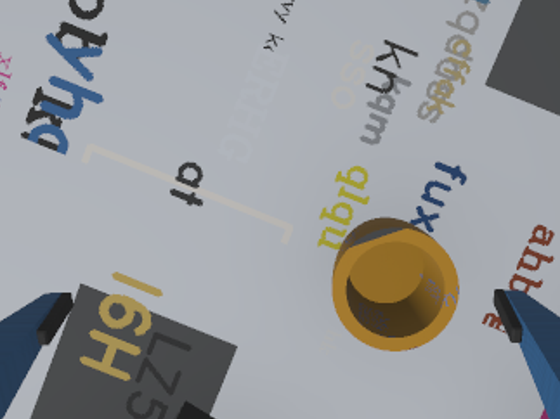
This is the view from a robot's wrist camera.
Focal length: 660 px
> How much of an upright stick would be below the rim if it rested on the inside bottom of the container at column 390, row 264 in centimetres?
3.0
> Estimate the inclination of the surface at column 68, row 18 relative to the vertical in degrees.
90
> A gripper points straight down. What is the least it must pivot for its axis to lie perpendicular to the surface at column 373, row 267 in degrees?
0
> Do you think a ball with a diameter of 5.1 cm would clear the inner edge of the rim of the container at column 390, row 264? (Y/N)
N
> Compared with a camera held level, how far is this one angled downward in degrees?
81
